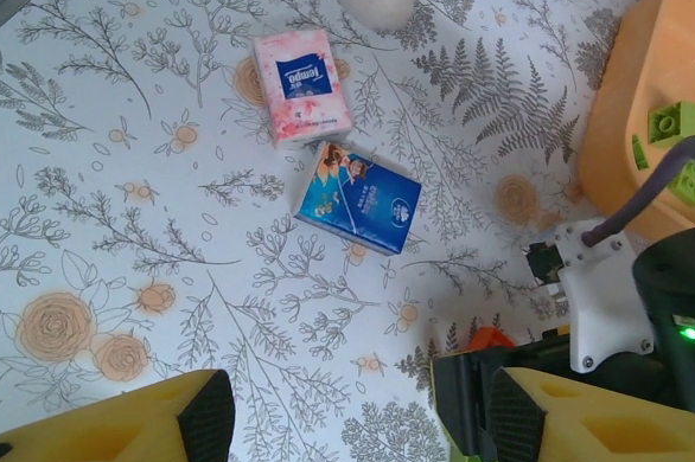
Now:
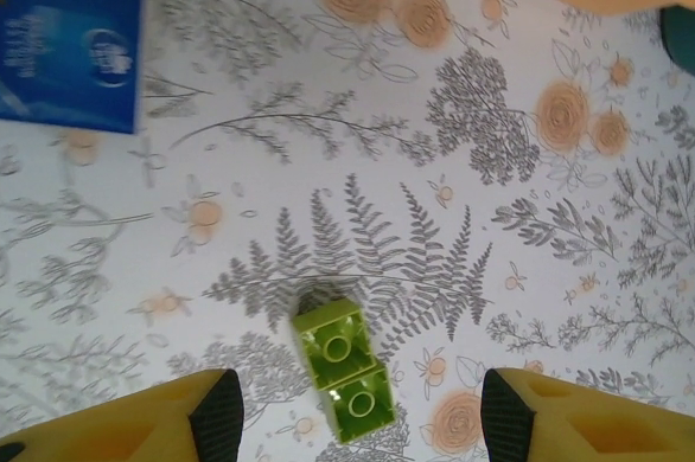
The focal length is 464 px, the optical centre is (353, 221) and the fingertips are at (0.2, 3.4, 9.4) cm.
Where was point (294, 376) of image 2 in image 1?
[435, 447]
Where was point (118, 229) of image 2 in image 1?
[360, 307]
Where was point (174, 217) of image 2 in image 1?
[392, 309]
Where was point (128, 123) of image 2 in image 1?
[399, 248]
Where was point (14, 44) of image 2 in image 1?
[363, 197]
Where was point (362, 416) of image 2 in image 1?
out of view
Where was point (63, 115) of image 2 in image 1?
[372, 236]
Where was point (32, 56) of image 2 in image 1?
[368, 204]
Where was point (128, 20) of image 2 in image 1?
[413, 197]
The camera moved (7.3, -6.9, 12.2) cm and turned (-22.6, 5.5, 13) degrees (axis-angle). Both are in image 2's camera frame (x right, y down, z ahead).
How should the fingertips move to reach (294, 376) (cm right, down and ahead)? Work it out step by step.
Match in image 1: (435, 447)
Lens distortion: small
Without the rotation = (435, 447) rotated by (22.6, -5.5, -13) degrees = (408, 232)
Parallax in y = 232 - 376 = -144 px
Pixels from centre = 232 - 221 = 11 px
Depth = (focal length · move down - pixels from centre · move ahead) / parallax = (464 · (-6.9) - 11 · 12.2) / (-144) = (-3201.6 - 134.2) / (-144) = -3335.8 / (-144) = 23.2 cm
Right of the camera = (x - centre x) · depth / focal length = (294 - 353) · 23.2 / 464 = -2.9 cm
Down from the camera = (y - centre y) · depth / focal length = (376 - 221) · 23.2 / 464 = 7.8 cm
Offset = (right, down, depth) - fingertips = (-2.9, 7.8, 23.2) - (0.2, 3.4, 9.4) = (-3.1, 4.4, 13.8) cm
Between the fingers? no
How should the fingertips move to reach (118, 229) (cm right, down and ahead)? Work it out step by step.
Match in image 1: (360, 307)
Lens distortion: small
Without the rotation = (360, 307) rotated by (22.6, -5.5, -13) degrees = (313, 124)
Parallax in x = 313 - 118 = 195 px
Pixels from centre = 313 - 353 = -40 px
Depth = (focal length · move right - pixels from centre · move ahead) / parallax = (464 · 7.3 - (-40) · 12.2) / 195 = (3387.2 - (-488)) / 195 = 3875.2 / 195 = 19.9 cm
Right of the camera = (x - centre x) · depth / focal length = (118 - 353) · 19.9 / 464 = -10.1 cm
Down from the camera = (y - centre y) · depth / focal length = (229 - 221) · 19.9 / 464 = 0.3 cm
Offset = (right, down, depth) - fingertips = (-10.1, 0.3, 19.9) - (0.2, 3.4, 9.4) = (-10.3, -3.1, 10.5) cm
Between the fingers? no
